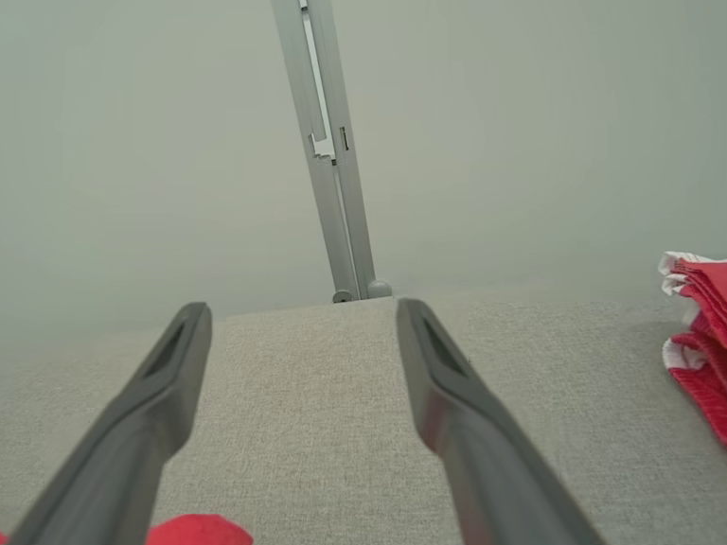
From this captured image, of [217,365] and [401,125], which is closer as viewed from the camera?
[217,365]

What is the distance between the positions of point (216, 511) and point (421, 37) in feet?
1.79

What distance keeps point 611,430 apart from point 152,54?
0.63 m

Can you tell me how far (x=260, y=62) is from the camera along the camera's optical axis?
586 millimetres

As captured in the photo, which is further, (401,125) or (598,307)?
(401,125)

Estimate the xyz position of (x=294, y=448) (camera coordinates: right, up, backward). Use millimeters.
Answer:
(-44, -112, -292)

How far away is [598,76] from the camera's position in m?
0.59

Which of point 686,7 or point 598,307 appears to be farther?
point 686,7

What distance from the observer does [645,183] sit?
0.65m

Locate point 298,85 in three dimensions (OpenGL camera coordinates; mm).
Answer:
(-84, 242, -598)

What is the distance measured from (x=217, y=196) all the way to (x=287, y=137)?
13.8 centimetres

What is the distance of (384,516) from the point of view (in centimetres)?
24.6

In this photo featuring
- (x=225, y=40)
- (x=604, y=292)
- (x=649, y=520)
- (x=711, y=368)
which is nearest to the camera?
(x=649, y=520)

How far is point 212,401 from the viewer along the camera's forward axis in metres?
0.34

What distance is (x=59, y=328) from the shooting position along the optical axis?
2.577 feet

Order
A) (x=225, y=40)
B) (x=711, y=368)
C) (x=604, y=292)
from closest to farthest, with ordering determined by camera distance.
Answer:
(x=711, y=368) → (x=604, y=292) → (x=225, y=40)

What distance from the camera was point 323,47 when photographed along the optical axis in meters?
0.58

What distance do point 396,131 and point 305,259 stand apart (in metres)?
0.23

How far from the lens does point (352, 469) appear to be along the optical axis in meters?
0.27

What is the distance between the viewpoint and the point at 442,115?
620 millimetres

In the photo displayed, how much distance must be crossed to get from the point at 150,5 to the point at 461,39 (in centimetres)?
38.6

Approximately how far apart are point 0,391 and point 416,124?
1.871ft

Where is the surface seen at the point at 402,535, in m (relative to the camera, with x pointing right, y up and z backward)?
(0.019, -0.131, -0.236)
